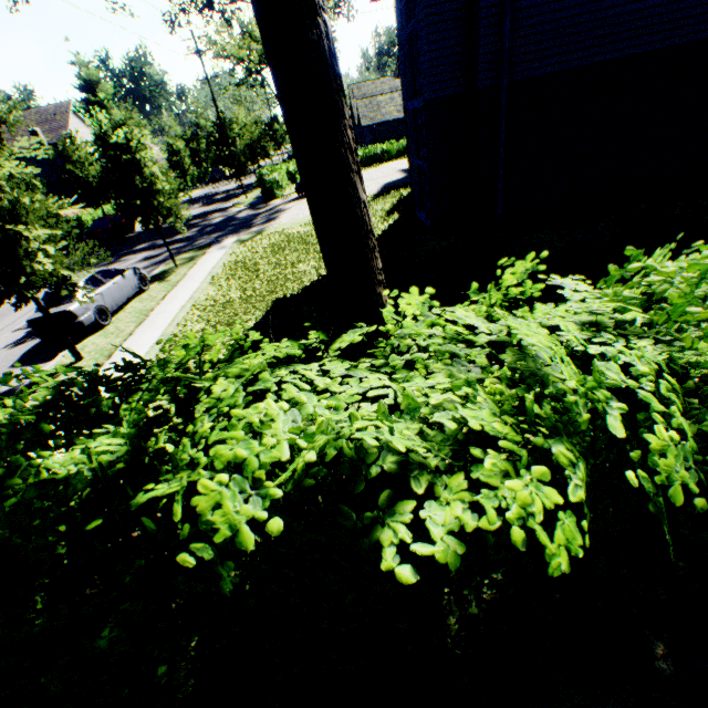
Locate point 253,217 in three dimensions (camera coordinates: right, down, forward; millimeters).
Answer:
(-6969, -9510, 24641)

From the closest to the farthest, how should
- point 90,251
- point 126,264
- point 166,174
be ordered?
point 90,251 → point 166,174 → point 126,264

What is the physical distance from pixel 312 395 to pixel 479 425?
1027 mm

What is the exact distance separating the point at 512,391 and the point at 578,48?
36.6ft

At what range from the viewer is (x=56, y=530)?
2.03 m

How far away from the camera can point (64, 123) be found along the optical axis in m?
45.2

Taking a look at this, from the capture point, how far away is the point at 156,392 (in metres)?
2.35

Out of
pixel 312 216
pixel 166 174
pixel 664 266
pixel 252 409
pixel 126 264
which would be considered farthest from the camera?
pixel 126 264

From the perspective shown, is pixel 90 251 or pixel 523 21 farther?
pixel 90 251

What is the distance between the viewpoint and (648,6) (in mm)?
8359

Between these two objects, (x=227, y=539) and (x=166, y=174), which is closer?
(x=227, y=539)

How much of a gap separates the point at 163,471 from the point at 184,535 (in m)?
0.48

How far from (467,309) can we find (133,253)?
965 inches

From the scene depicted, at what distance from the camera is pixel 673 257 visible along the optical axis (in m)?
7.54

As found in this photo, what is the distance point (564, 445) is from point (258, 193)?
37470 millimetres

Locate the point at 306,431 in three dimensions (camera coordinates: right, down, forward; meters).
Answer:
(-0.26, 0.43, 1.97)

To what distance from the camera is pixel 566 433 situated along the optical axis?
6.32ft

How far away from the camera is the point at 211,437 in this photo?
1855 millimetres

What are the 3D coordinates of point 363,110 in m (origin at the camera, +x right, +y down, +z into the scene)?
(0.98, -25.32, 36.75)

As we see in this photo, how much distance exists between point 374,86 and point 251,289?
4666 cm

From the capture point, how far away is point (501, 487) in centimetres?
171

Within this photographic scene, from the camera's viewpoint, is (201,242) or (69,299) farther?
(201,242)

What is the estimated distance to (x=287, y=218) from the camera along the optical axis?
21.1 metres
